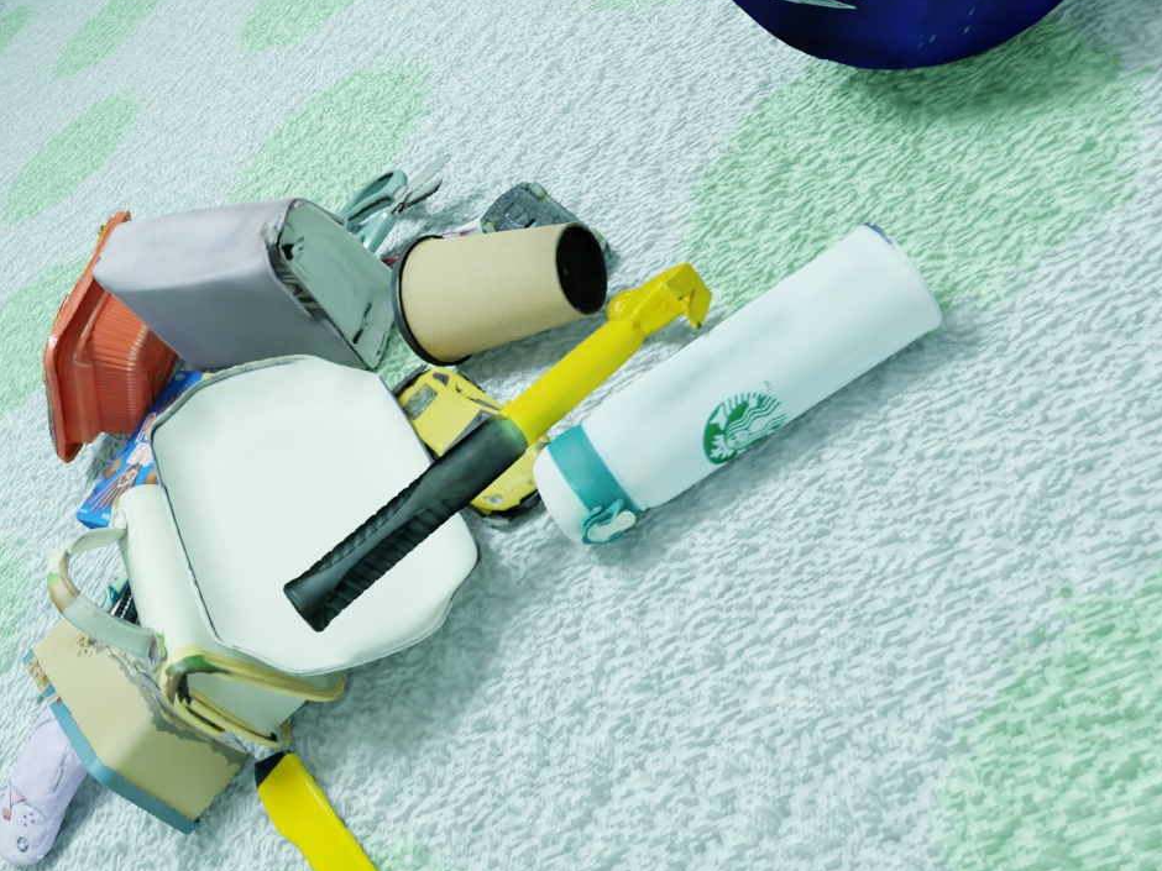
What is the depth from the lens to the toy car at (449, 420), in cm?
72.8
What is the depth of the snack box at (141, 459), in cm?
94.0
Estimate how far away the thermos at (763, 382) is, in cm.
61.0
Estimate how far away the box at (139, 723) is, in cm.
70.3
